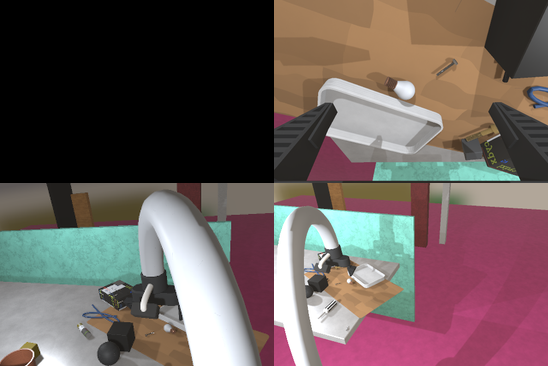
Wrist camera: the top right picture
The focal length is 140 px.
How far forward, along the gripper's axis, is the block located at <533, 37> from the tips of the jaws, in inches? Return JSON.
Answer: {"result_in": 0.6}
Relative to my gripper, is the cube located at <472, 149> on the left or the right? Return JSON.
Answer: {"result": "right"}
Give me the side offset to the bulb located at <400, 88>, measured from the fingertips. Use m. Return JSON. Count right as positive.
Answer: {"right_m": -0.013}
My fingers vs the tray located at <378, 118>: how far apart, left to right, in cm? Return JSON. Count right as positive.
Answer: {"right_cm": -5.4}
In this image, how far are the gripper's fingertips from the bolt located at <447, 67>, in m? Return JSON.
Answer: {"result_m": 0.079}
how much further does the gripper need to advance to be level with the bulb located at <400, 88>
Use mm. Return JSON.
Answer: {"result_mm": 56}
